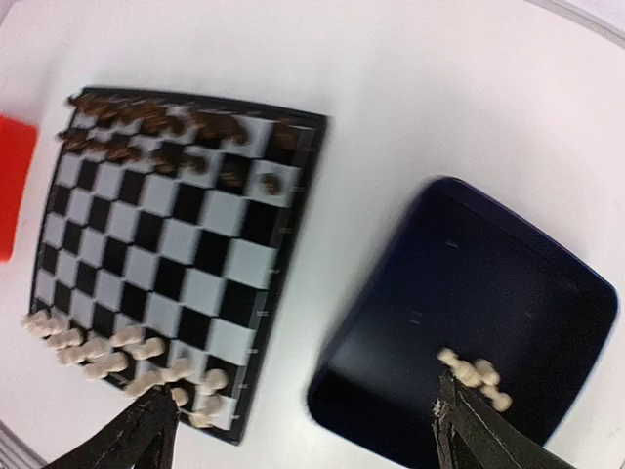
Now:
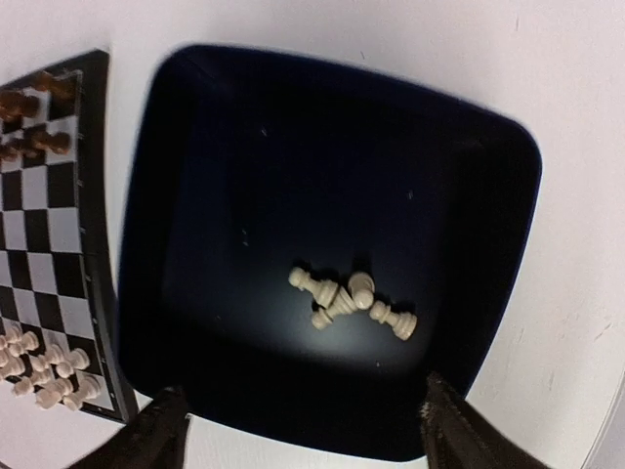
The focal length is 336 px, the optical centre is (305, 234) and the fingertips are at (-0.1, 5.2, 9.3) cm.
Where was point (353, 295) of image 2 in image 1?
[480, 374]
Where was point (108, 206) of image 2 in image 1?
[298, 257]
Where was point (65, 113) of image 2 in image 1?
[284, 160]
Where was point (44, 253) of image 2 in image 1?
[213, 276]
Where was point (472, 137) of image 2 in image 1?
[572, 282]
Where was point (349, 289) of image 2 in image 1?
[478, 371]
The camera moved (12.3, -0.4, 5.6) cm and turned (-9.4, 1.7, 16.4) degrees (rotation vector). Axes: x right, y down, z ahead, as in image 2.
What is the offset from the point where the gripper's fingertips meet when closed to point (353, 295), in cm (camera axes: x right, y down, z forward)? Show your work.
Same point in image 1: (480, 374)
Lens distortion: too large to triangulate
Depth by eye ≈ 18.3 cm
Right of the camera = (x - centre x) · depth / focal length = (353 - 305) · 18.3 / 336 = 2.6 cm
Down from the camera = (y - centre y) · depth / focal length = (295 - 234) · 18.3 / 336 = 3.3 cm
Offset = (right, down, depth) - fingertips = (2.6, 3.3, 18.3) - (-0.1, 5.2, 9.3) = (2.7, -1.9, 9.0) cm
Is that point where the fingertips would close? no
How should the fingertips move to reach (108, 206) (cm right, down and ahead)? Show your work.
Same point in image 1: (298, 257)
Lens distortion: too large to triangulate
Depth by eye ≈ 20.3 cm
Right of the camera ≈ -13.5 cm
Down from the camera ≈ -1.9 cm
Offset = (right, down, depth) - fingertips = (-13.5, -1.9, 20.3) - (-0.1, 5.2, 9.3) = (-13.4, -7.1, 11.0) cm
Is that point where the fingertips would close? no
